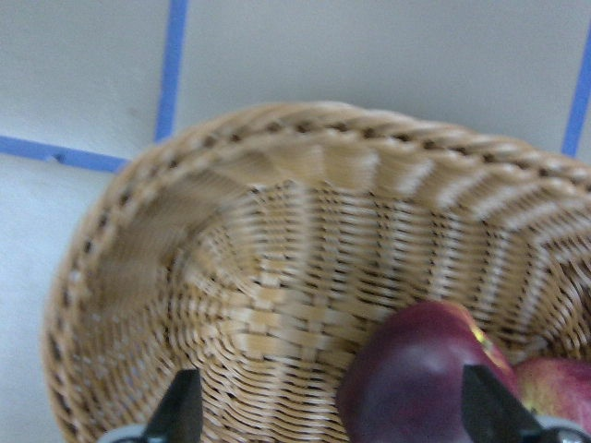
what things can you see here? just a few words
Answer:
wicker basket, two reddish fruits, blue lines, gripper fingertips
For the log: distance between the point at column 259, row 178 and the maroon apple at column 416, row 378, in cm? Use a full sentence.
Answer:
The actual distance between the point at column 259, row 178 and the maroon apple at column 416, row 378 is close to 12 cm.
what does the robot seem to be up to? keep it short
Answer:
picking or placing fruit in a basket
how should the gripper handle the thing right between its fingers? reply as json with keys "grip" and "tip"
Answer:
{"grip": "gentle, around the rounded sides", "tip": "close slowly so the smooth skin doesn't slip or bruise, then lift straight up"}
